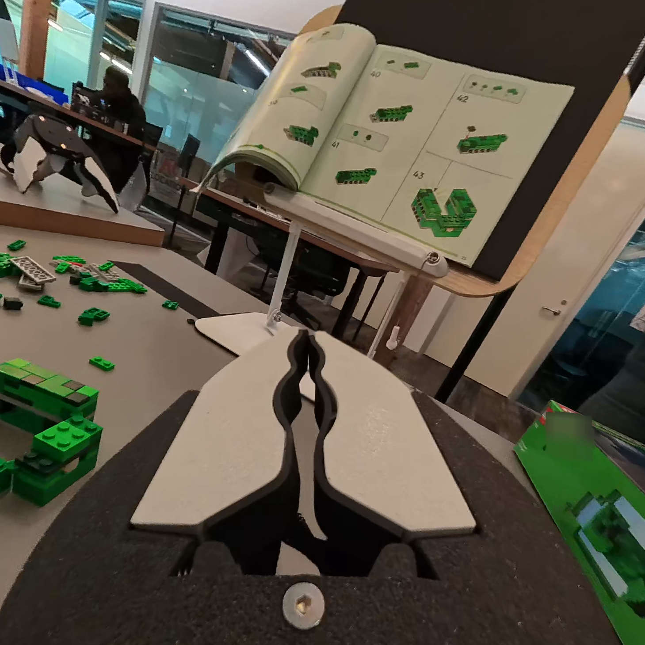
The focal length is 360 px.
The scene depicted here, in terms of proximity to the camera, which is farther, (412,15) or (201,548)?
(412,15)

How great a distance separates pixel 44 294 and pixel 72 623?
0.375 meters

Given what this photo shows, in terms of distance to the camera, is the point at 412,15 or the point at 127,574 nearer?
the point at 127,574

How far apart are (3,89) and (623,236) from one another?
16.421 feet

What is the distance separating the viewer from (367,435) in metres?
0.080

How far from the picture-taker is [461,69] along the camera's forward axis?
380 millimetres

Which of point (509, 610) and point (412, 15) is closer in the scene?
point (509, 610)

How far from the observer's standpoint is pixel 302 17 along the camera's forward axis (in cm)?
411.3

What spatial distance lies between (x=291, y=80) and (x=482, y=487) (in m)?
0.406

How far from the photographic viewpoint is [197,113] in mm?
4927

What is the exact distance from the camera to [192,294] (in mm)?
506

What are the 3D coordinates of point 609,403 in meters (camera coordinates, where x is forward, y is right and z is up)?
(0.767, 0.603, -0.182)

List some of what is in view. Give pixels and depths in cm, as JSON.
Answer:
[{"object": "green set box", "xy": [636, 546], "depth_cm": 23.1}, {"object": "open instruction booklet", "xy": [398, 133], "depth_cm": 38.1}]

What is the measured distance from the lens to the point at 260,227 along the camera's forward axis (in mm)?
1995

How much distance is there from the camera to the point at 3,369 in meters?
0.173

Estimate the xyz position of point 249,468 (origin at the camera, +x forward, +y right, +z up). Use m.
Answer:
(0.070, -0.015, -0.031)

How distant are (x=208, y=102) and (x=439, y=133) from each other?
539.7 cm

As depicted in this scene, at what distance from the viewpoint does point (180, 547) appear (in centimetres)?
5.5
